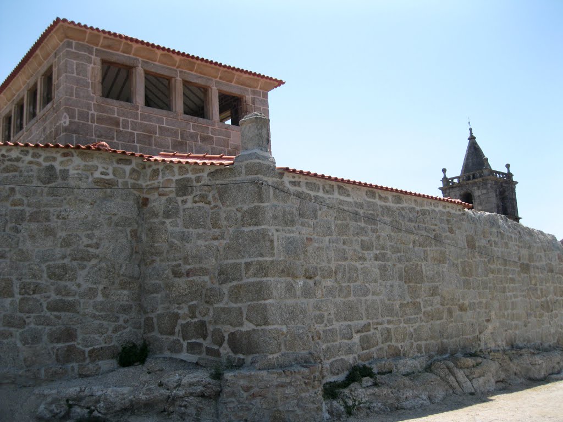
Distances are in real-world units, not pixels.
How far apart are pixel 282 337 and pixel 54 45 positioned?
7.97m

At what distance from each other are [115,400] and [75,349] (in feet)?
3.31

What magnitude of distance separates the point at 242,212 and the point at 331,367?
2.60m

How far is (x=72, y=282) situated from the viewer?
7.12 m

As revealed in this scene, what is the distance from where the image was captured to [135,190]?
305 inches

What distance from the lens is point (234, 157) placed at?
7934 mm

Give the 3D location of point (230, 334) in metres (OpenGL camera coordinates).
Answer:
(-0.67, -1.63, -7.04)

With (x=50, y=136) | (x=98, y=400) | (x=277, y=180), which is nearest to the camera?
(x=98, y=400)

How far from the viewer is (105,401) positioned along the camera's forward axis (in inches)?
253

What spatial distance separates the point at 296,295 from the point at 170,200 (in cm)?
225

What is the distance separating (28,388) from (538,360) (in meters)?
9.69

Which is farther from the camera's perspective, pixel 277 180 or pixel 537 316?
pixel 537 316

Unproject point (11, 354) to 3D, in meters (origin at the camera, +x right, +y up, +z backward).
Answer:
(-3.40, -1.81, -6.71)

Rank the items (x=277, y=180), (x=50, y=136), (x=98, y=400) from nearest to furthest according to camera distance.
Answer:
(x=98, y=400) < (x=277, y=180) < (x=50, y=136)

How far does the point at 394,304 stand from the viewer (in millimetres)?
8891

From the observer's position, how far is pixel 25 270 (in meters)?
6.96

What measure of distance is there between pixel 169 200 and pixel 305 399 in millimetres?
3307

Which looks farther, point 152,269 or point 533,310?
point 533,310

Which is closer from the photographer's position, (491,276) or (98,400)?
(98,400)

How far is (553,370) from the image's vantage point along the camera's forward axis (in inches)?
451

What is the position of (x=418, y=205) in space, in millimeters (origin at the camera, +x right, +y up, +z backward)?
(2542, 107, -9898)

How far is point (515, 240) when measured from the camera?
12320 mm

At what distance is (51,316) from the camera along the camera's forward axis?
6957 millimetres
